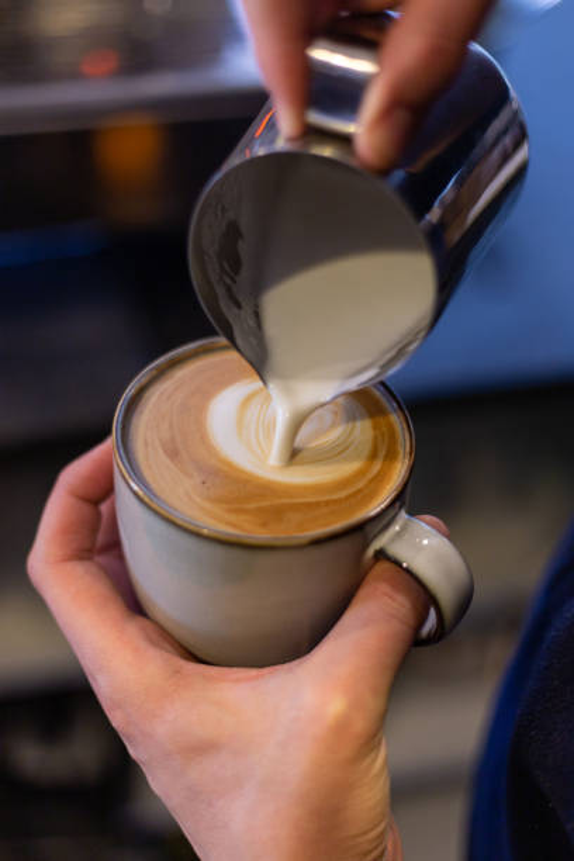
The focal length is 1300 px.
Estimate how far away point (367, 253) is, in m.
0.37
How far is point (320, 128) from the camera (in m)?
0.33
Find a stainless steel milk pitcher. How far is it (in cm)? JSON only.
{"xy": [358, 203], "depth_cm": 36.1}
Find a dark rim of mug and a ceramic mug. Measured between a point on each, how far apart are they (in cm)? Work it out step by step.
Dark rim of mug: pixel (215, 532), depth ~ 38.3 cm
Ceramic mug: pixel (270, 570), depth ~ 38.7 cm
Difference across the image ~ 2.0 cm
Depth difference = 38.7 - 38.3 = 0.4 cm
Straight-line distance = sqrt(difference across the image**2 + depth difference**2) = sqrt(2.0**2 + 0.4**2) = 2.0 cm
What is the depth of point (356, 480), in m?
0.42
